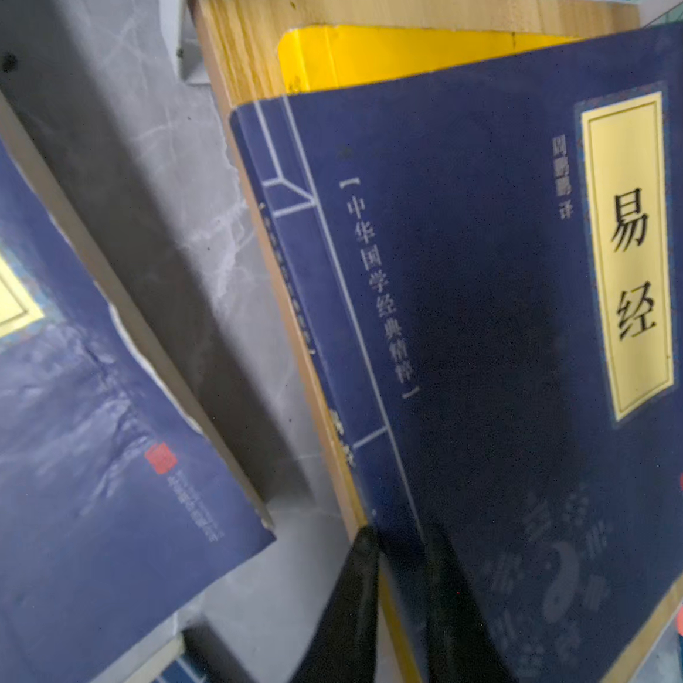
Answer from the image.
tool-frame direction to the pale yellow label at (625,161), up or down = up
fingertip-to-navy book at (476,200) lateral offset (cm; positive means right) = +2.1
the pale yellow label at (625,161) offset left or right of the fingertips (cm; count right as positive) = +7.1
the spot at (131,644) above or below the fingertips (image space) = below
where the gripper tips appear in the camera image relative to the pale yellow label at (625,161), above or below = below
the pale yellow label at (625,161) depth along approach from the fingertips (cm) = 6.7
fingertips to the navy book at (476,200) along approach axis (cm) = 4.0
